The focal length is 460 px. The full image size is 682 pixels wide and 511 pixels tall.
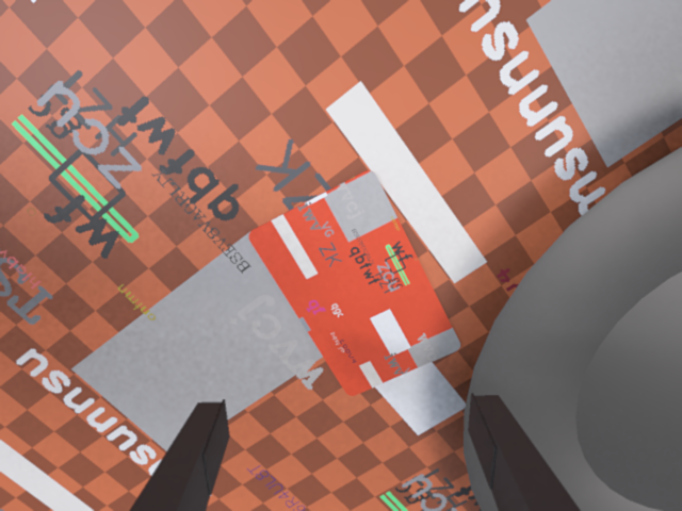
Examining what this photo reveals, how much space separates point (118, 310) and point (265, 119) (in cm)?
9.8

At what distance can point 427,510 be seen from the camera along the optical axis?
0.752ft

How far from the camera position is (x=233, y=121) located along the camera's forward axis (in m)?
0.16

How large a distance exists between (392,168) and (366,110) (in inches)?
0.90

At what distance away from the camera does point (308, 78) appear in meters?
0.16

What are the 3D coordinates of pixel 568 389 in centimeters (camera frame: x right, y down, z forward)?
(9.7, 5.7, 19.7)

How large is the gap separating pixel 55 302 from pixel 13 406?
5.9cm

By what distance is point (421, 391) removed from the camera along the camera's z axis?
0.20 m

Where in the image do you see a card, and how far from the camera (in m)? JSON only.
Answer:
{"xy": [356, 284], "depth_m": 0.184}

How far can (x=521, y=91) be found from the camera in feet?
0.52

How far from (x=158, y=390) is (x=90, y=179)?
0.307ft

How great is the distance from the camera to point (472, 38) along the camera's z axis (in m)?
0.15

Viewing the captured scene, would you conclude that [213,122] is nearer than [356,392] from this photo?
Yes

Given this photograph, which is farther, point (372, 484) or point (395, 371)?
point (372, 484)

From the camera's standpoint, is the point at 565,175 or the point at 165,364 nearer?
the point at 565,175

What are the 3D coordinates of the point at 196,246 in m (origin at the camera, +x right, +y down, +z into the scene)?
(-0.056, -0.003, 0.178)

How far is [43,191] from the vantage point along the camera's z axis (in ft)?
0.56

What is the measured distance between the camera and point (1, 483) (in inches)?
8.64
